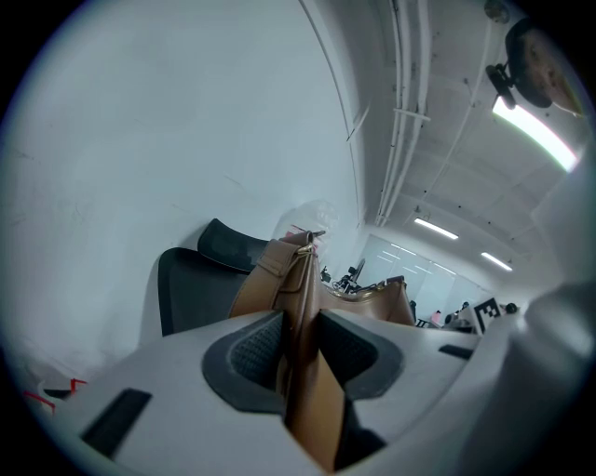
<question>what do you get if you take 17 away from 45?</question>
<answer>45 minus 17 is 28.</answer>
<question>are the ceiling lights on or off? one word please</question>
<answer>on</answer>
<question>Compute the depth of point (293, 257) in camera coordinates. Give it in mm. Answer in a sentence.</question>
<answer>From where the picture was taken, point (293, 257) is about 113 millimetres away.</answer>
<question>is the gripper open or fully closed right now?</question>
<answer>it's not fully closed, since its fingers are held apart by the brown item between them.</answer>
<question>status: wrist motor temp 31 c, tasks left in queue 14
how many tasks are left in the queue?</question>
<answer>14 tasks</answer>
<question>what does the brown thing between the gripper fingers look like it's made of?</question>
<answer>brown leather or something like it</answer>
